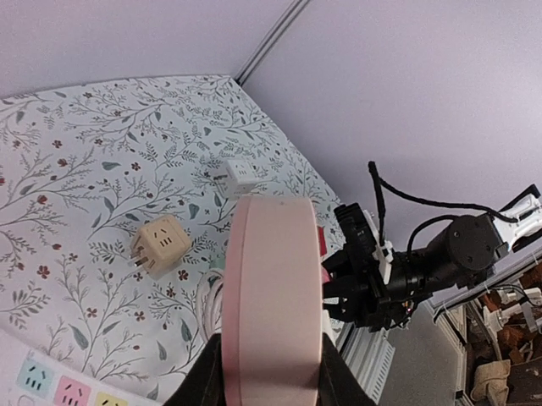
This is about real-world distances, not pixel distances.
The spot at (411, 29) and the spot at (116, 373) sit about 92cm from each other.
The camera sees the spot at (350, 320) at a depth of 29cm.
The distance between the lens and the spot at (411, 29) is 61cm.
